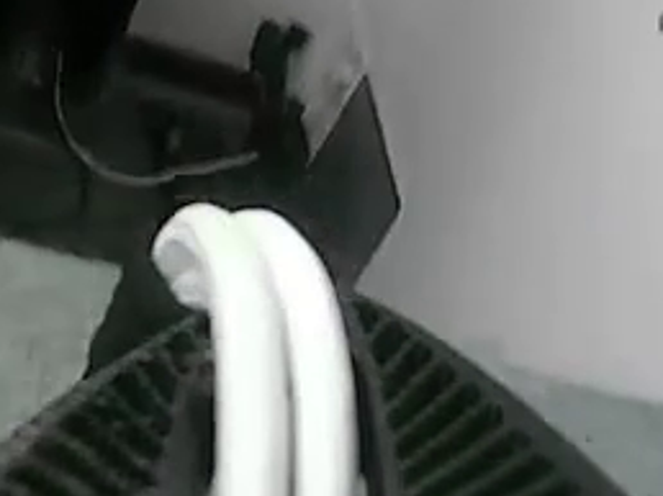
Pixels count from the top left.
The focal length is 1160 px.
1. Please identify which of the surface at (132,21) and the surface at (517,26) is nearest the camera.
surface at (517,26)
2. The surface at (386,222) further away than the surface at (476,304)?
Yes.
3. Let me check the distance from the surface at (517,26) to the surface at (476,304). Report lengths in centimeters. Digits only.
30
